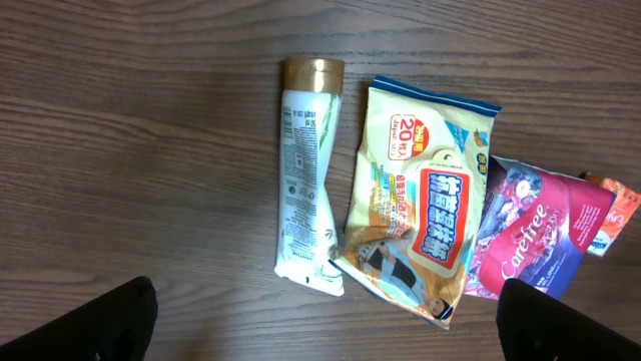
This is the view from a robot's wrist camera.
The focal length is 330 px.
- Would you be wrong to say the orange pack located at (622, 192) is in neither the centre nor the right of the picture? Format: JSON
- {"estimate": "yes"}
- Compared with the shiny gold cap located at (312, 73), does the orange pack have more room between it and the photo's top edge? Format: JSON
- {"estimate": "yes"}
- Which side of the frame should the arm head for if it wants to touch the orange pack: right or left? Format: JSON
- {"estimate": "right"}
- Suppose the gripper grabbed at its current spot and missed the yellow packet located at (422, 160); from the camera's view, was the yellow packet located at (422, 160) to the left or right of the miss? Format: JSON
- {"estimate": "right"}
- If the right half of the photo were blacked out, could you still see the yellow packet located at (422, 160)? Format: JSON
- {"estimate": "no"}
